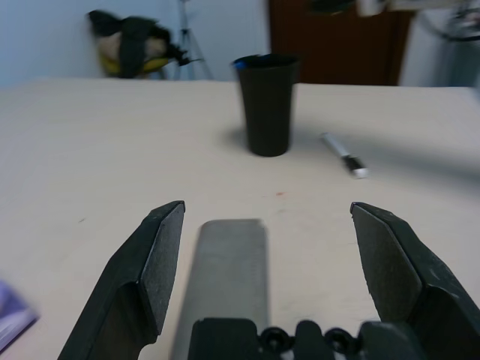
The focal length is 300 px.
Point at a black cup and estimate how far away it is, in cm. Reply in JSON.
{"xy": [267, 76], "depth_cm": 32.2}
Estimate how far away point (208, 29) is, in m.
2.094
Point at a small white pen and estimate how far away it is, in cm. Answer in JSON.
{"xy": [357, 169], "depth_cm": 33.2}
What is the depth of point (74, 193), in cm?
35.6
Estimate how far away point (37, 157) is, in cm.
45.3
